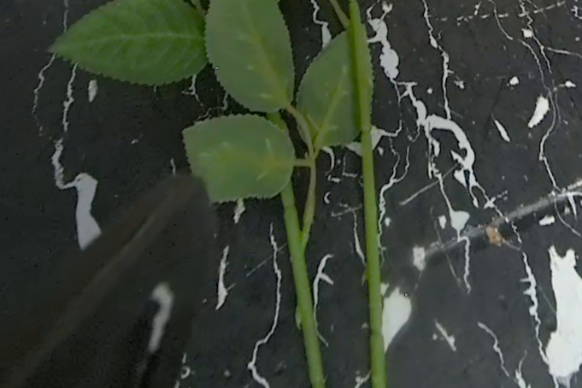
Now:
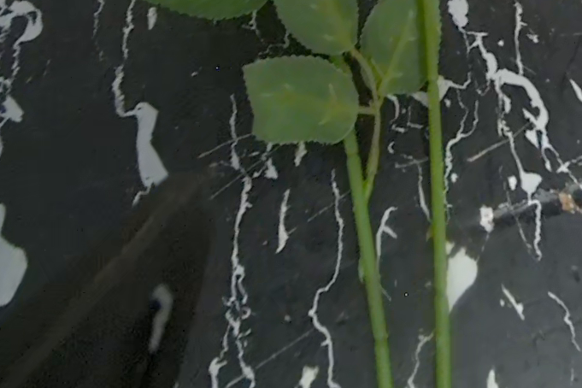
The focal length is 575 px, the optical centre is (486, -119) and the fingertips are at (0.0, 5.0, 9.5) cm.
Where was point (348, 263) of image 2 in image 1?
[286, 312]
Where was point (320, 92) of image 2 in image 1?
[258, 148]
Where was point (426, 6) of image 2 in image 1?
[359, 61]
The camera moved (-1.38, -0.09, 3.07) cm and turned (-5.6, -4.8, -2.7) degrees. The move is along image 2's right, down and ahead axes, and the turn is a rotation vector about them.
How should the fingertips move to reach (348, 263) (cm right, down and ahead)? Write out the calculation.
Same point in image 1: (286, 312)
Lens distortion: small
Without the rotation = (286, 312) rotated by (5.6, 4.8, 2.7) degrees = (332, 213)
Disparity in y = 213 - 263 = -50 px
Pixels from centre = 213 - (-119) = 332 px
Depth = (focal length × move down - pixels from centre × move ahead) / disparity = (575 × (-0.09) - 332 × 3.07) / (-50) = (-51.75 - 1019.24) / (-50) = -1070.99 / (-50) = 21.4 cm
Right of the camera ≈ -5.1 cm
Down from the camera ≈ 13.4 cm
Offset = (right, down, depth) - fingertips = (-5.1, 13.4, 21.4) - (0.0, 5.0, 9.5) = (-5.1, 8.4, 11.9) cm
Is that point where the fingertips would close? no
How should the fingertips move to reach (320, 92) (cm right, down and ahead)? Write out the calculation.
Same point in image 1: (258, 148)
Lens distortion: small, but non-square pixels can throw off triangulation
Depth ≈ 21.5 cm
Right of the camera ≈ -6.2 cm
Down from the camera ≈ 7.4 cm
Offset = (right, down, depth) - fingertips = (-6.2, 7.4, 21.5) - (0.0, 5.0, 9.5) = (-6.2, 2.4, 12.0) cm
Is that point where the fingertips would close? no
